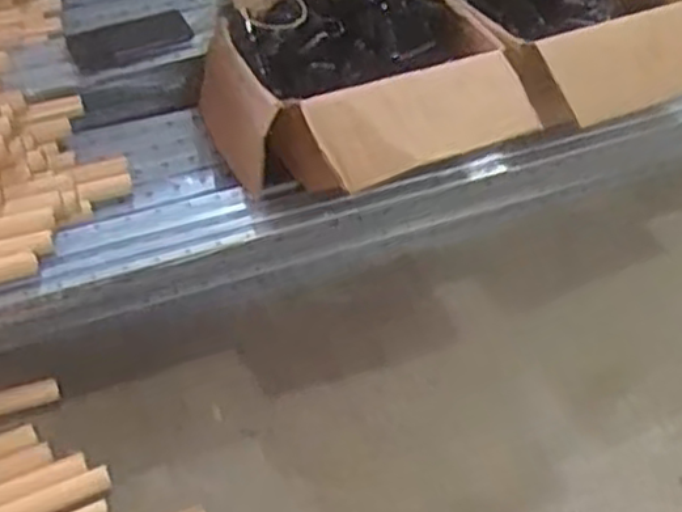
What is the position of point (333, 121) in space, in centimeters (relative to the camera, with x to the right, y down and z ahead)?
(-0.8, -15.6, 105.7)

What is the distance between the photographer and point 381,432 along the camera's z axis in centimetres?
110.3

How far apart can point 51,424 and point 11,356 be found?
0.093 metres

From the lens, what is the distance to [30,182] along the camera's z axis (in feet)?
3.664

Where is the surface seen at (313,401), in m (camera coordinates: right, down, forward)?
(-0.031, 0.176, 1.137)

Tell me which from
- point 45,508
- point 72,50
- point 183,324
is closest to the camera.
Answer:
point 45,508

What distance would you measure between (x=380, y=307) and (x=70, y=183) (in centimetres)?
40.7

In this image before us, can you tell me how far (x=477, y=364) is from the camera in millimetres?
1173

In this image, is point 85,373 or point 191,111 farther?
point 191,111

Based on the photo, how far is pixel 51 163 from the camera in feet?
3.953

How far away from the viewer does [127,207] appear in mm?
1176

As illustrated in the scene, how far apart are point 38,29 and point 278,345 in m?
0.550

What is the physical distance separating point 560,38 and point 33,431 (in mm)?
780

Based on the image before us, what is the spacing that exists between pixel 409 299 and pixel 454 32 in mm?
358

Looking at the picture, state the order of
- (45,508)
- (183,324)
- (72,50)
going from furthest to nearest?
(72,50), (183,324), (45,508)

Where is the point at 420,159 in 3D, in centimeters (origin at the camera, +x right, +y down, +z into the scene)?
(9.3, -11.3, 105.6)

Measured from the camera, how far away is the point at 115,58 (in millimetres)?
1262

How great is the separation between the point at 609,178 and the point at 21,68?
0.821 metres

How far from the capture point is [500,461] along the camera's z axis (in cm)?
109.1

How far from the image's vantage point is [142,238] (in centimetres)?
108.7

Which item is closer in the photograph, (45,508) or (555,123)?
(45,508)

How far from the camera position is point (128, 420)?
3.751 ft

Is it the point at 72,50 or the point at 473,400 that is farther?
the point at 72,50
